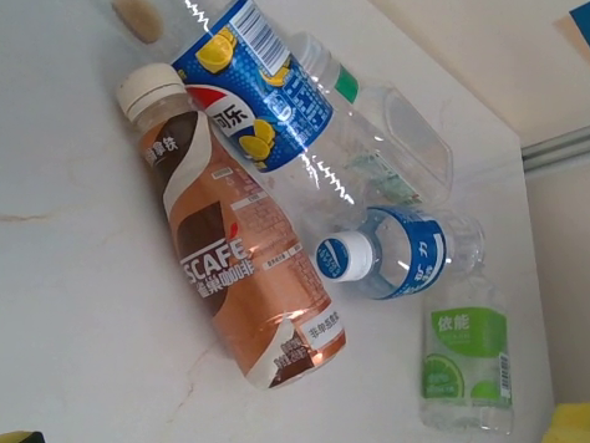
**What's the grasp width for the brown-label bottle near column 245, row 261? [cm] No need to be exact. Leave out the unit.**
5

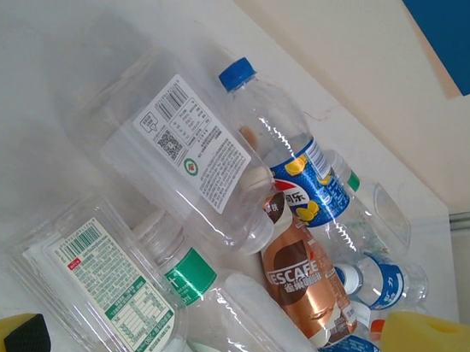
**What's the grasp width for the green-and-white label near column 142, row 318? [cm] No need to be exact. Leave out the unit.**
3

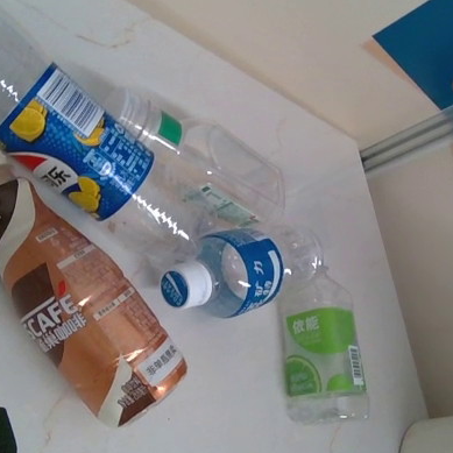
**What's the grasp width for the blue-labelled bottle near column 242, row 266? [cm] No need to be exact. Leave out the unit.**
6

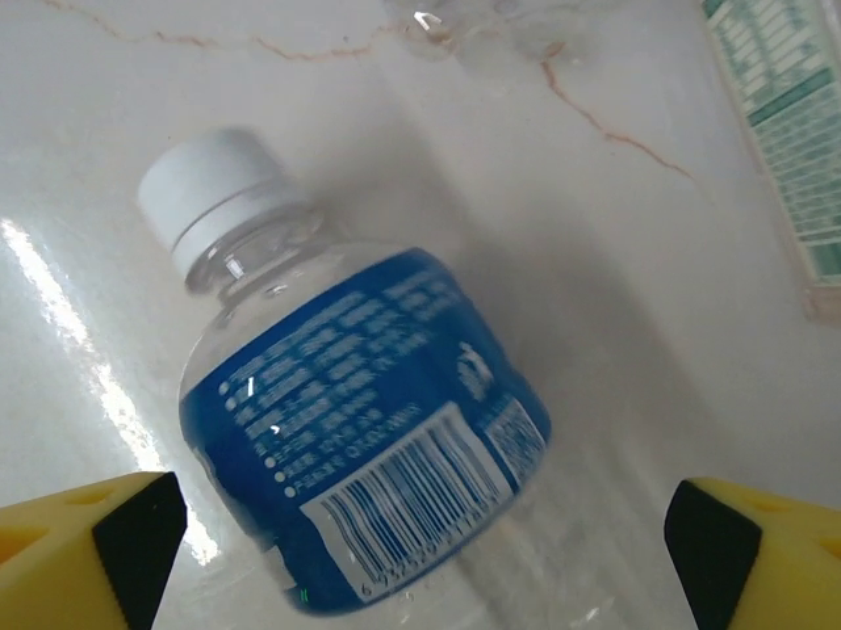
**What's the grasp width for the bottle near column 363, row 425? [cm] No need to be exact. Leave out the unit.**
5

